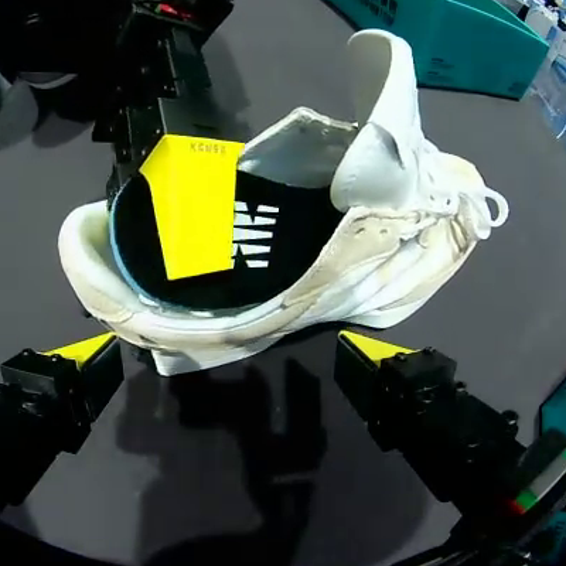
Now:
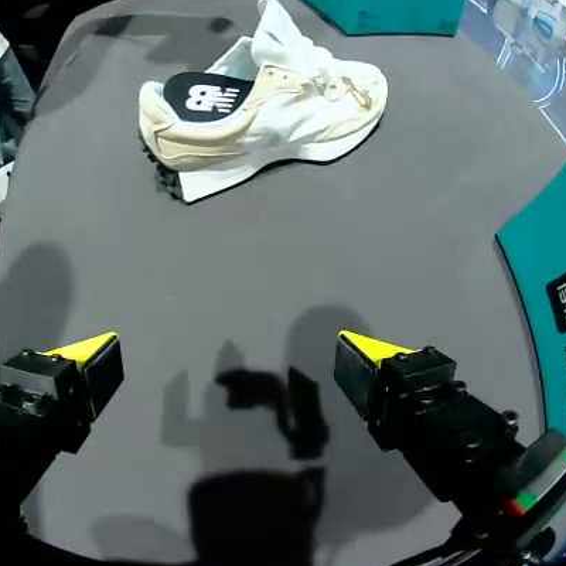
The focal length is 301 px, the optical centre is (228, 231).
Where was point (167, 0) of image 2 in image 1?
out of view
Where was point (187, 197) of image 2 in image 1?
[163, 368]
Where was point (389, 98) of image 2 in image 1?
hidden
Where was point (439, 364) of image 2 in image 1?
on the gripper
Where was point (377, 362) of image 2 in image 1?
on the gripper
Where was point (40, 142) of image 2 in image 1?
out of view
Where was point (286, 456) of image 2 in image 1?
out of view
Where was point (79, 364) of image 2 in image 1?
on the gripper
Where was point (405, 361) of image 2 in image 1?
on the gripper
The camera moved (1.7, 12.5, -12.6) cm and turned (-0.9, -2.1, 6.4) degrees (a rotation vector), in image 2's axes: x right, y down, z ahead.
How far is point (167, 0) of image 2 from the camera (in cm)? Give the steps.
In image 1: out of view, so can't triangulate
Depth by eye ≈ 61.9 cm
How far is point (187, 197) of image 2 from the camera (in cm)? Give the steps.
In image 1: (163, 368)
Lens distortion: too large to triangulate
Depth by eye ≈ 30.6 cm
